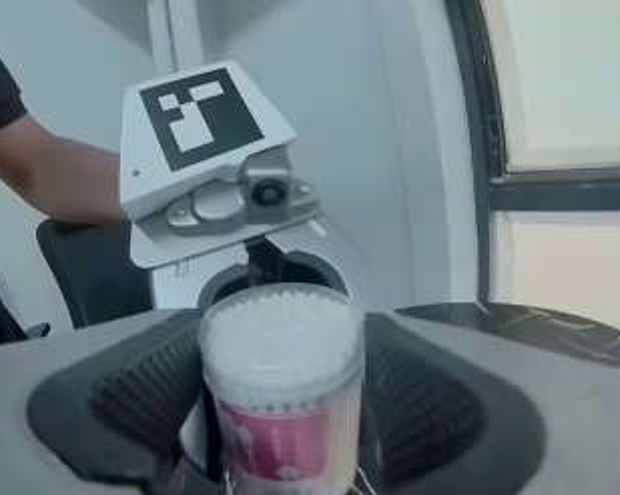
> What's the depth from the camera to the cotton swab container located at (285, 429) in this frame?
3.5 in
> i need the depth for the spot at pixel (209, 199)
5.7 in
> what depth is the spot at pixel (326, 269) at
6.3 in
